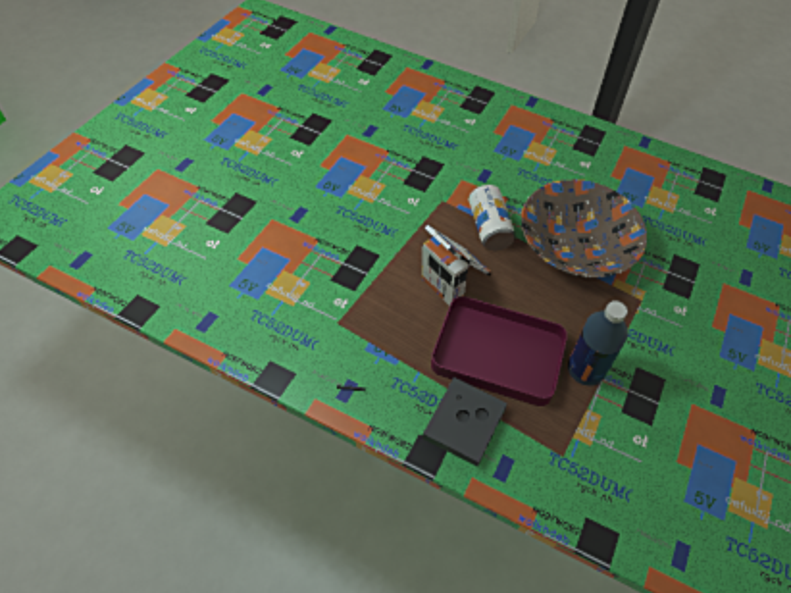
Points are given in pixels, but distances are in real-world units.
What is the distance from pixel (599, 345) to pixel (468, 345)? 9.4 in
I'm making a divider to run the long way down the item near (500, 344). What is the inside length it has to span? 8.1 in
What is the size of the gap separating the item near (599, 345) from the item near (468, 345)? 0.6 in
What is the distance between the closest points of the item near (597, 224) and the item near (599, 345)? 4.5 in
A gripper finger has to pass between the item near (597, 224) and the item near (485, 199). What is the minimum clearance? 0.7 in
